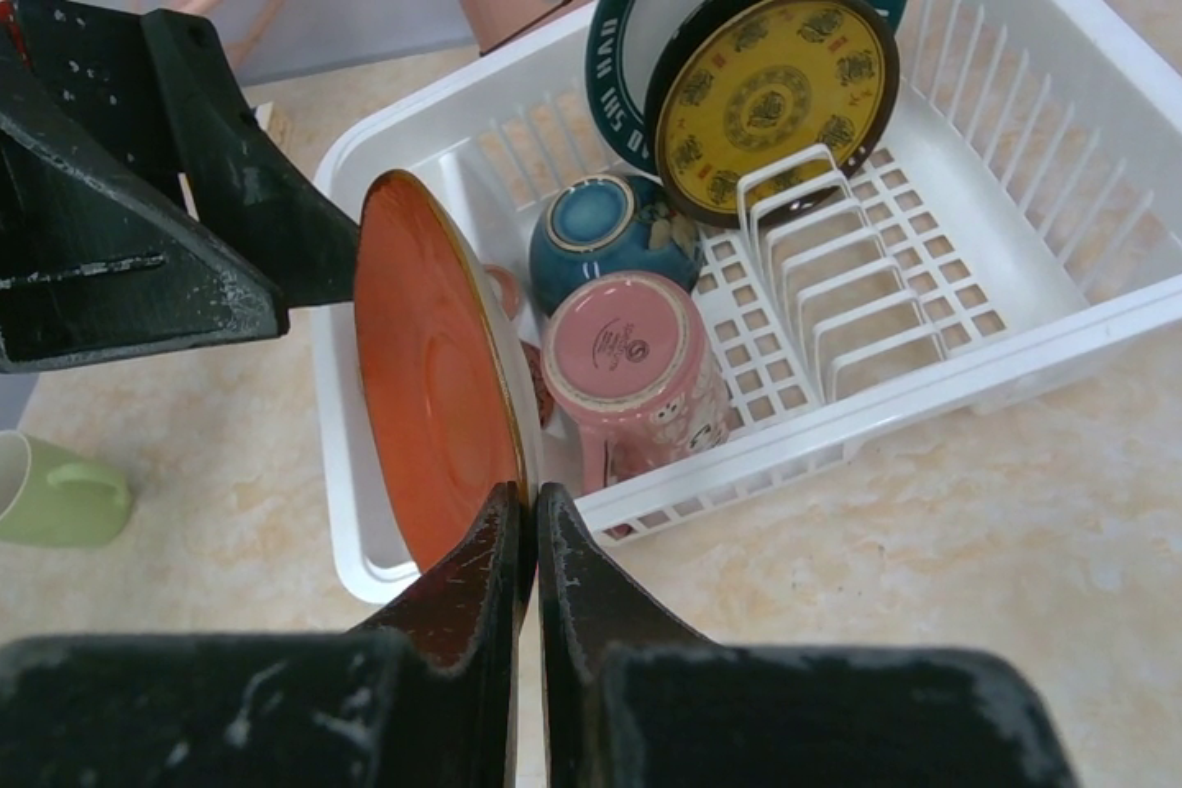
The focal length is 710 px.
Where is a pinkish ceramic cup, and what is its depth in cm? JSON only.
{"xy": [631, 370], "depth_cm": 35.4}
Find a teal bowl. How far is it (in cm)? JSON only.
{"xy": [611, 230], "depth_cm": 44.8}
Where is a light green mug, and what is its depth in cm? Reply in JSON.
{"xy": [36, 496], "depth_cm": 52.5}
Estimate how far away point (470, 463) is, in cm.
17.4
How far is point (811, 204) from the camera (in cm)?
46.9
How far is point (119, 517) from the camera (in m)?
0.597
